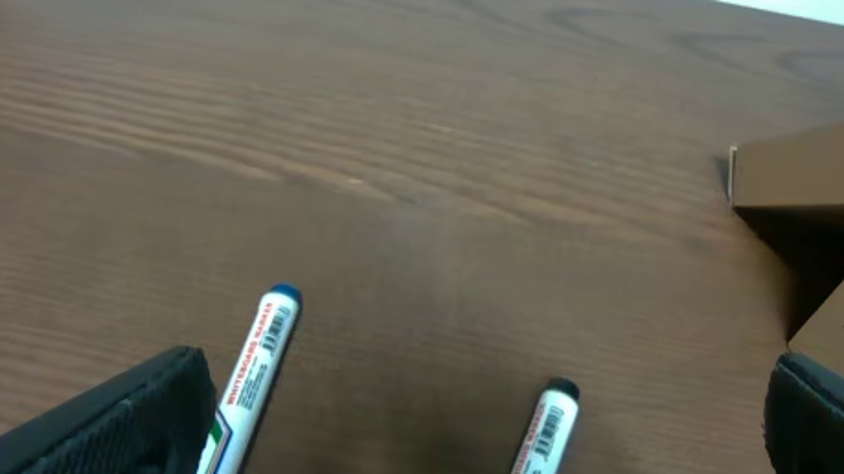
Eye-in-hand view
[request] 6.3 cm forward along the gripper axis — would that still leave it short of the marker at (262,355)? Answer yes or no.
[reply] yes
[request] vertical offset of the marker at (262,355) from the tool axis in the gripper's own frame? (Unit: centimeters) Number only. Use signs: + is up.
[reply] -9.2
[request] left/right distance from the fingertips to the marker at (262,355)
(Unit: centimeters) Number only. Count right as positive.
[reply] -8.5
